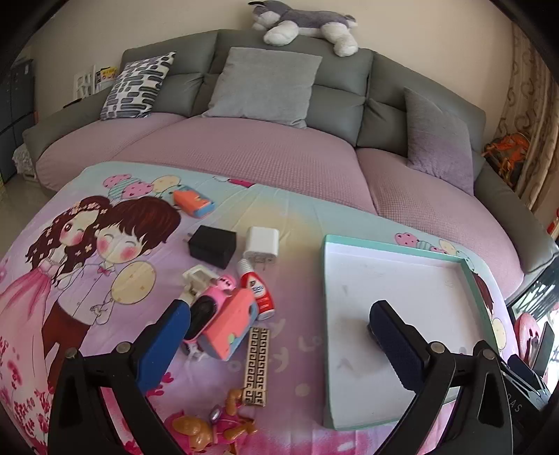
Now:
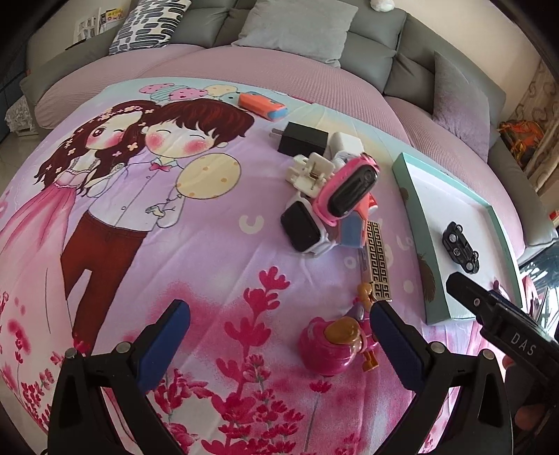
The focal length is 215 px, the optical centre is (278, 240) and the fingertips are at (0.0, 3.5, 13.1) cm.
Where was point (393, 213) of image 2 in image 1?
[304, 309]
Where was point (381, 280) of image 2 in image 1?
[255, 386]
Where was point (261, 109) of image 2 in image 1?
[187, 208]
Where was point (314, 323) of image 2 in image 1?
[175, 413]
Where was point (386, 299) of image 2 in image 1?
[258, 404]
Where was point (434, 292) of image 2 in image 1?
[326, 397]
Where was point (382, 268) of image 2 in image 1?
[259, 375]
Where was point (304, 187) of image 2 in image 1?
[185, 303]
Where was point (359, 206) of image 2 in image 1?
[206, 331]
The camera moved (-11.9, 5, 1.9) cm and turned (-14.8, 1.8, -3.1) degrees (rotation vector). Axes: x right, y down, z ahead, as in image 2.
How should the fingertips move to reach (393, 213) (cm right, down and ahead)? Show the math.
Same point in image 1: (304, 309)
Lens distortion: too large to triangulate
Estimated depth ≈ 22.9 cm
Right of the camera ≈ 13.7 cm
Down from the camera ≈ -3.3 cm
Offset = (right, down, depth) - fingertips = (13.7, -3.3, 22.9) - (0.0, 3.5, 13.1) = (13.7, -6.8, 9.8) cm
Would closing now pinch that exact spot? no
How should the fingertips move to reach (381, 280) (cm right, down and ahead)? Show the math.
Same point in image 1: (255, 386)
Lens distortion: too large to triangulate
Estimated depth ≈ 16.6 cm
Right of the camera ≈ 8.7 cm
Down from the camera ≈ 3.3 cm
Offset = (right, down, depth) - fingertips = (8.7, 3.3, 16.6) - (0.0, 3.5, 13.1) = (8.7, -0.2, 3.5) cm
Would closing now pinch that exact spot? no
